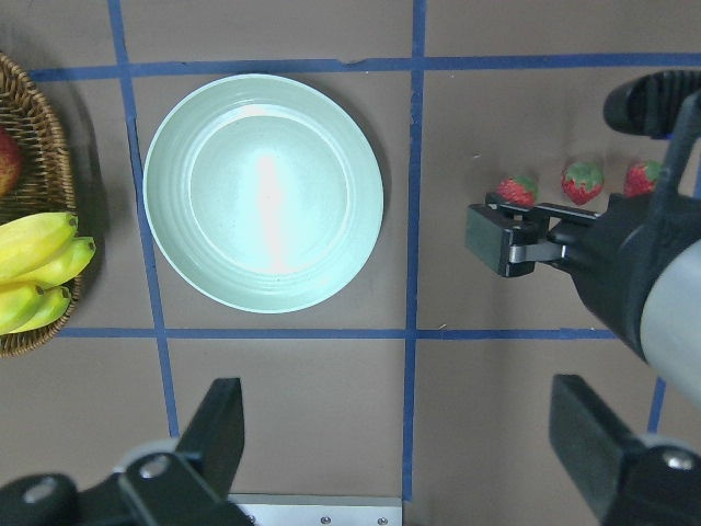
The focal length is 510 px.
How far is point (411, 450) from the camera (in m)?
0.52
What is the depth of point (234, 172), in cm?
43.2
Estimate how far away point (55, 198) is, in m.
0.44
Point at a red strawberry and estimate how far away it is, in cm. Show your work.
Location: (583, 178)
Opposite edges: (570, 164), (594, 197)
Apparent size = sqrt((594 - 570)^2 + (197 - 164)^2) = 41 px
Physical size: about 3.3 cm
Depth = focal length * physical size / apparent size = 510 * 3.3 / 41 = 41.0 cm
